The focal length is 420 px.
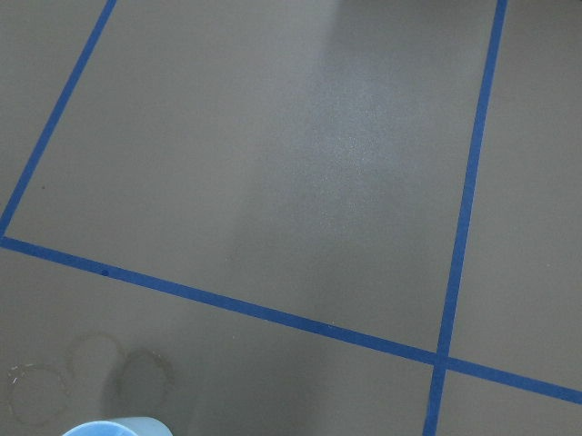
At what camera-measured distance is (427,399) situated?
0.338 metres

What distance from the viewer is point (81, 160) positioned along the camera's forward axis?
0.394 metres

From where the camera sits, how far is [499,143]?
1.310 ft

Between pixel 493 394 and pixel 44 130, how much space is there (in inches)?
18.34

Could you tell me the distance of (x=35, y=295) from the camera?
0.359 metres

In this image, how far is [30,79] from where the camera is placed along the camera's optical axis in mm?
417

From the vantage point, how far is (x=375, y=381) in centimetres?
34.2

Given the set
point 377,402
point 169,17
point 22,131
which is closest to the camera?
point 377,402

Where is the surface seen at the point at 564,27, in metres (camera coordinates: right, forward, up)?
(0.285, 0.435, 0.197)

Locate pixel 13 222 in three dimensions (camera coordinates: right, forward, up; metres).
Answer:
(-0.251, 0.377, -0.005)

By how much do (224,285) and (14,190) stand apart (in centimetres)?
21.6

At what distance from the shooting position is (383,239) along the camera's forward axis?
1.227ft

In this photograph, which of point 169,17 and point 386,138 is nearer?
point 386,138

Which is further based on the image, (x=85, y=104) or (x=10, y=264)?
(x=85, y=104)

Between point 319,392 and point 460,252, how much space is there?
17.2 cm

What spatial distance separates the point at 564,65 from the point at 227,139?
0.346 m

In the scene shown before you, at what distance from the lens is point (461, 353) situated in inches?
13.69

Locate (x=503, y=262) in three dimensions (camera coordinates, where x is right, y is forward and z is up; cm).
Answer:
(18.6, 36.9, -4.1)

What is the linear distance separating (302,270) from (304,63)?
21.0 cm

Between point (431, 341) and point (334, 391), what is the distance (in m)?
0.091

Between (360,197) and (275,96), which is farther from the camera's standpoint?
(275,96)

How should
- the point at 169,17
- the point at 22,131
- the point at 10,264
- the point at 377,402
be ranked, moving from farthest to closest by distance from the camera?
1. the point at 169,17
2. the point at 22,131
3. the point at 10,264
4. the point at 377,402

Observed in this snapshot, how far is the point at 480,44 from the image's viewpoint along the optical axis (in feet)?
1.409
